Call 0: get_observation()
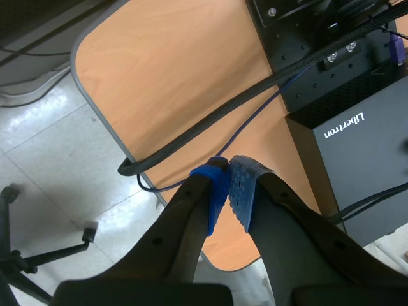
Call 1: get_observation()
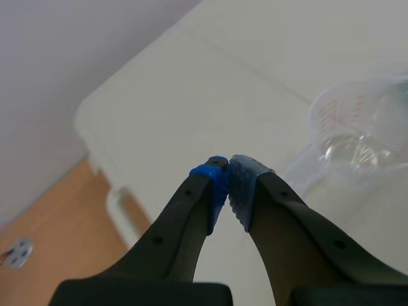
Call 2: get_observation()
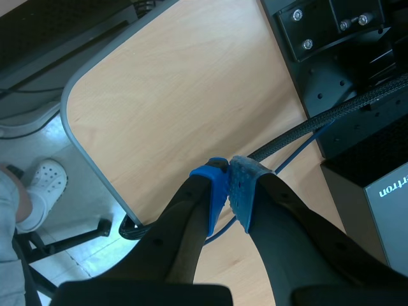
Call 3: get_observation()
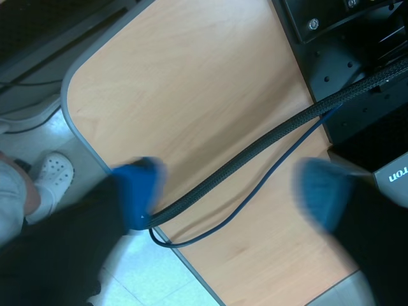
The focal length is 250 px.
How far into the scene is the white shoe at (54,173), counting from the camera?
91.4 cm.

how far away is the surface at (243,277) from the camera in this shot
36.2 cm.

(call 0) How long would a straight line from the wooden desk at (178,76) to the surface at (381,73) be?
28.9 cm.

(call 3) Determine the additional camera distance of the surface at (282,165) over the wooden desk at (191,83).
5.2 cm.

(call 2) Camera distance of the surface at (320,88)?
28.5 cm.

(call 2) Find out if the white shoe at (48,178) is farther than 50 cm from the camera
Yes.

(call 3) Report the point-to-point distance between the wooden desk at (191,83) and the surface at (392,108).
24.7 cm.

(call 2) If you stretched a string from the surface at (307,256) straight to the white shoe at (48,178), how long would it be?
103.4 cm.

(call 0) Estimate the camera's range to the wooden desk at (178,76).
33.7 cm.

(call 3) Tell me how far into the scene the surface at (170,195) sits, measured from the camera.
29.6 cm.

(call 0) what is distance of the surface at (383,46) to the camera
36.8 cm.

